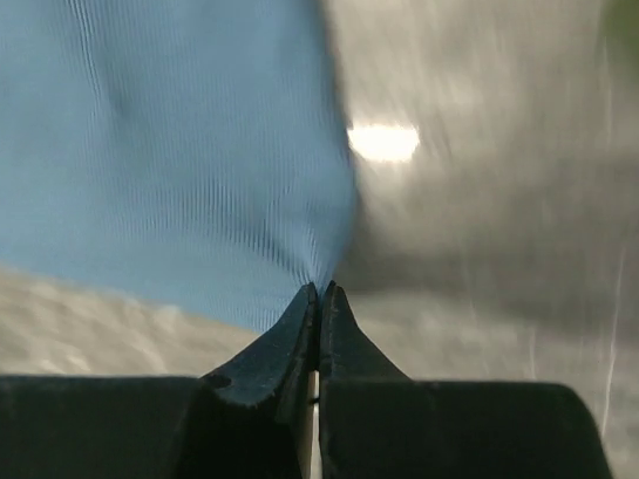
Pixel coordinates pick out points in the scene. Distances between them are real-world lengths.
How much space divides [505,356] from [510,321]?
1.5 cm

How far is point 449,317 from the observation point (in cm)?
15.5

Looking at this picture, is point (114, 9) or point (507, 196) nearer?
point (507, 196)

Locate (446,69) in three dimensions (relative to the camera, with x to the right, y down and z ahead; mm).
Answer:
(33, -45, 119)

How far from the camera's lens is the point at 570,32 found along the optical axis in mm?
104

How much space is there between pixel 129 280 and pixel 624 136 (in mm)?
197

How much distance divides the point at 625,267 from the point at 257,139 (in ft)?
0.38

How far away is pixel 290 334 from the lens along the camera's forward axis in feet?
0.33

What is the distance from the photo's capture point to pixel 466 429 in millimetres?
31

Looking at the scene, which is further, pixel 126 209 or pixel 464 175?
pixel 126 209

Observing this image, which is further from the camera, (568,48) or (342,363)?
(568,48)

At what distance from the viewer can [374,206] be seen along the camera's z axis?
14.7 centimetres

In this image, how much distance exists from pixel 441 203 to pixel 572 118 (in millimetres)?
41

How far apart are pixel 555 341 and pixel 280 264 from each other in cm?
9.5

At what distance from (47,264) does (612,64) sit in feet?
0.81

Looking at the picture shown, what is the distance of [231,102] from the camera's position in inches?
5.86

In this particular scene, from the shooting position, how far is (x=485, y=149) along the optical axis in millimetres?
124

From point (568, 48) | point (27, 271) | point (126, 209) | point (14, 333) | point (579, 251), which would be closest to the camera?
point (568, 48)

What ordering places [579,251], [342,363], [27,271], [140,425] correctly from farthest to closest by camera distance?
[27,271] > [579,251] > [342,363] > [140,425]

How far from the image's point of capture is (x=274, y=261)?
6.65 inches

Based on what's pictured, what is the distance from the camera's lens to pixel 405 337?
0.17 m

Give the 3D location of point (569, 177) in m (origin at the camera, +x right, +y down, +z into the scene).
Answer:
(0.066, -0.016, 0.119)

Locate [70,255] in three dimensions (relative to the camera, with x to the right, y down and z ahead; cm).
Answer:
(-11.8, 0.8, 22.2)
